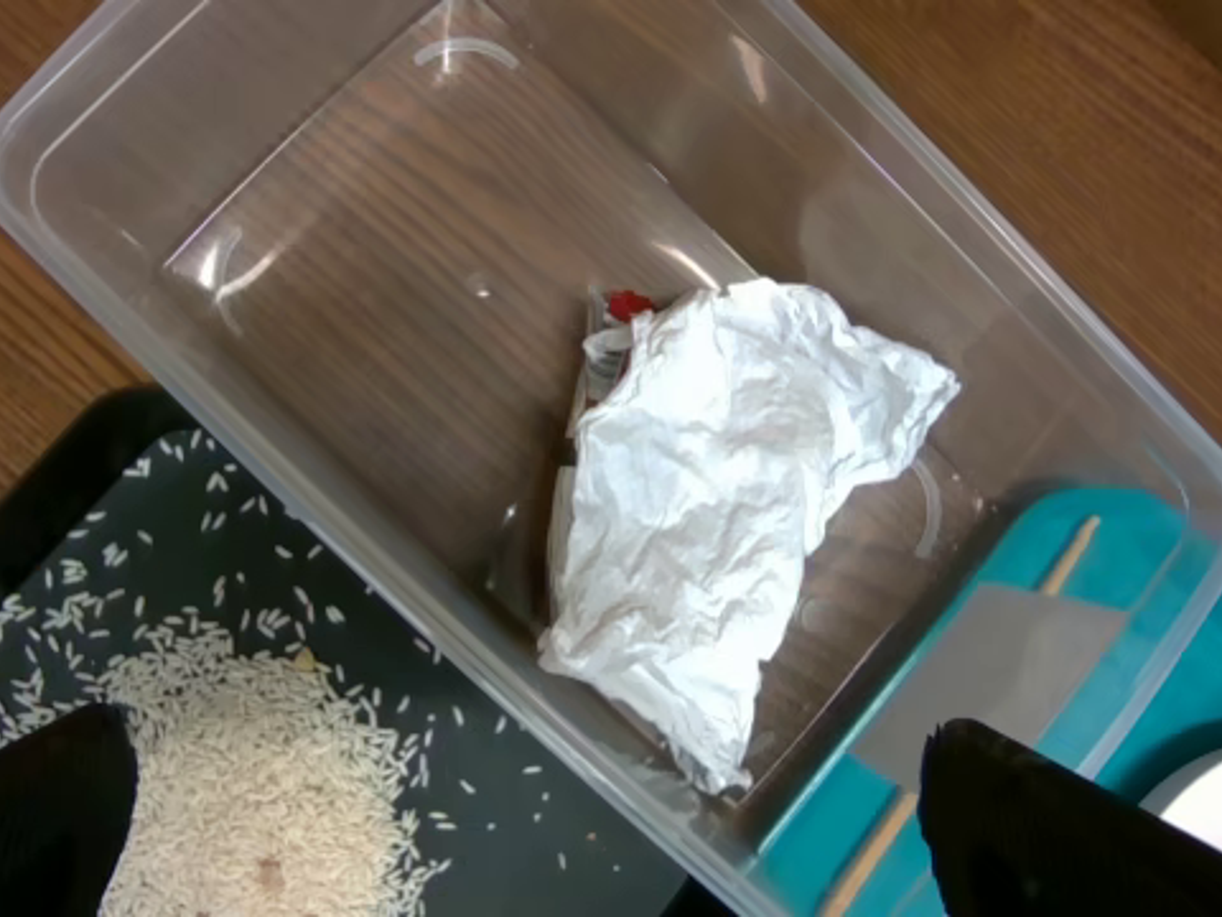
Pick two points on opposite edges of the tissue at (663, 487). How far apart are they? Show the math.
Real size ≈ 7.9 cm
Edges: (576, 442), (804, 562)
Size in pixels = √((804 - 576)² + (562 - 442)²) = 258 px
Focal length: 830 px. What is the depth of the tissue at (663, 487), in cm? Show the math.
Distance = focal length · real size / size in pixels = 830 · 7.9 / 258 = 25.4 cm
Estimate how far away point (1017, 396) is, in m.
0.272
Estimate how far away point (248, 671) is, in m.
0.284
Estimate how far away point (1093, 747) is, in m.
0.222
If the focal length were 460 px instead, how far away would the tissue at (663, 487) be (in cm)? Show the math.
Distance = focal length · real size / size in pixels = 460 · 7.9 / 258 = 14.1 cm
